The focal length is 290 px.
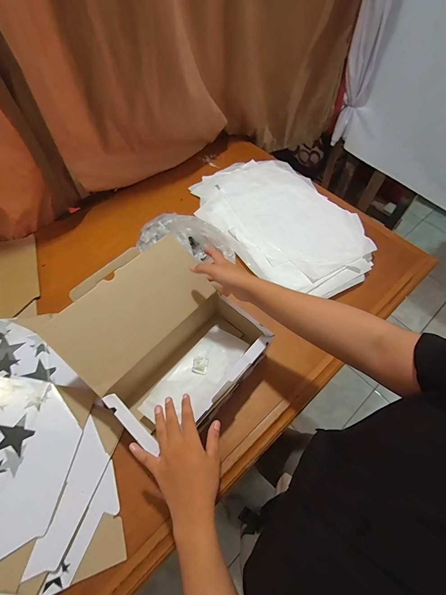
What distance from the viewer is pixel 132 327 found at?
51.9 cm

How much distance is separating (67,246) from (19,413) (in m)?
0.435

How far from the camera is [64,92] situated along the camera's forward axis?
619 mm

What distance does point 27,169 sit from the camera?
65.4 cm

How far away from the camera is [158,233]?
2.272ft

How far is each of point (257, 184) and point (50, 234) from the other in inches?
23.59

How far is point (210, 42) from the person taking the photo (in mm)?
739

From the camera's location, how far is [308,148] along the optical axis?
5.995 feet

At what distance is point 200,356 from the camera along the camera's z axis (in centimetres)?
57.9

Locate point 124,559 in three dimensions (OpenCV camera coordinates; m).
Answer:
(-0.152, 0.404, 0.444)

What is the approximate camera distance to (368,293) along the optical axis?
723 millimetres

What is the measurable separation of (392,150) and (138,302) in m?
1.003

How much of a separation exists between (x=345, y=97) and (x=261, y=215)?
0.588 meters

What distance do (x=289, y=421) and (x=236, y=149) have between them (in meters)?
0.876

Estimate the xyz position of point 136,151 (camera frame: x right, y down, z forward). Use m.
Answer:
(-0.246, -0.416, 0.822)

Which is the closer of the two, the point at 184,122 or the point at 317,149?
the point at 184,122

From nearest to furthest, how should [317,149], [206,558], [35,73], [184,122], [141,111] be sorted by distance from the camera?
[206,558]
[35,73]
[141,111]
[184,122]
[317,149]

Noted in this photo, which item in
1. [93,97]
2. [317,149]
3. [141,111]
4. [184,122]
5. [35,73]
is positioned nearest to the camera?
[35,73]

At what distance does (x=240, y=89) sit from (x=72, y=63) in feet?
1.632

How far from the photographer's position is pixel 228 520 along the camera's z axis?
3.511 ft

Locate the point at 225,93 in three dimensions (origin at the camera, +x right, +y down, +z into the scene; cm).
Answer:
(0.6, -62.6, 88.2)

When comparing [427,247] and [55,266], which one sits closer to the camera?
[55,266]

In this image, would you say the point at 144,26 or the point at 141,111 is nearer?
the point at 144,26
